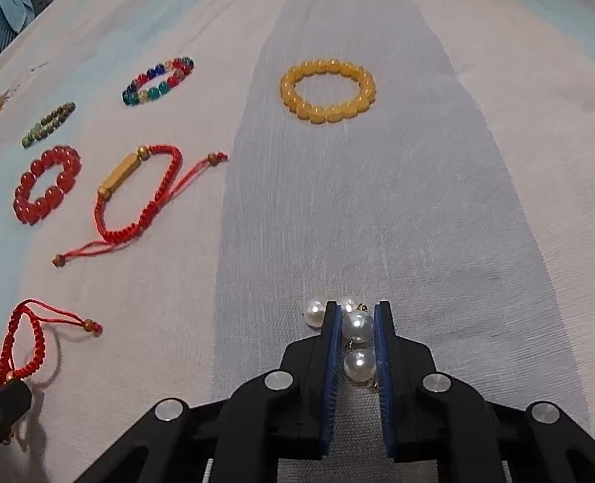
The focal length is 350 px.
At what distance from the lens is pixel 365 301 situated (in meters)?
0.138

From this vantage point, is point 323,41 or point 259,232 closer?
point 259,232

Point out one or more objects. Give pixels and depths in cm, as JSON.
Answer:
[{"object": "striped bedsheet", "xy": [467, 175], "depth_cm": 16.2}]

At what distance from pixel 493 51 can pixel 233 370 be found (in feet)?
0.961

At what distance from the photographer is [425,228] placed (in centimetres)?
15.0

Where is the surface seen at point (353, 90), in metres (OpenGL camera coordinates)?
(0.034, 0.098, -0.214)

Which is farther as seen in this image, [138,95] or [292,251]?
[138,95]

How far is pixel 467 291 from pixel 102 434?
17.3 cm

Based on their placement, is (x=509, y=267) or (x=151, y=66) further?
(x=151, y=66)

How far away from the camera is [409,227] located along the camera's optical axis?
153 millimetres

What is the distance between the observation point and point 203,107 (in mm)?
231

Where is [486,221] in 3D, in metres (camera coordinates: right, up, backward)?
(0.087, 0.009, -0.146)

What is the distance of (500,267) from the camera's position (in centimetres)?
13.3

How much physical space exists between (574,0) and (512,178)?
19.20 inches

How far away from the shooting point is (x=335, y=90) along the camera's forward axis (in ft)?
0.711

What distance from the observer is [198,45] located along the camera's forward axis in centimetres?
30.8

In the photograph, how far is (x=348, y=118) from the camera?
0.650 ft

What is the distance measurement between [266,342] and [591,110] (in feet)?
0.842
